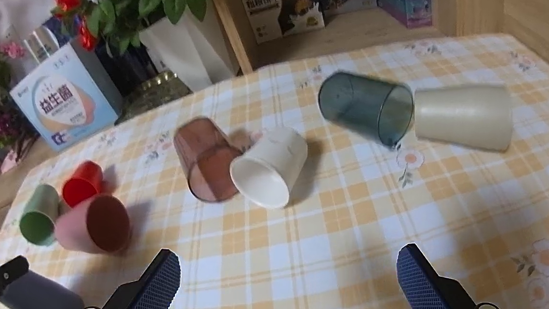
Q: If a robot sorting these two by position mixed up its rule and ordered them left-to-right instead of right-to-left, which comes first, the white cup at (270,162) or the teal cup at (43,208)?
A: The teal cup
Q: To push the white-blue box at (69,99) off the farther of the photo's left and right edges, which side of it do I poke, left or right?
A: Left
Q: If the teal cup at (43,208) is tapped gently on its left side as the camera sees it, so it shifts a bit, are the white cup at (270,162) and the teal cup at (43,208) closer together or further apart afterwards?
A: Closer together
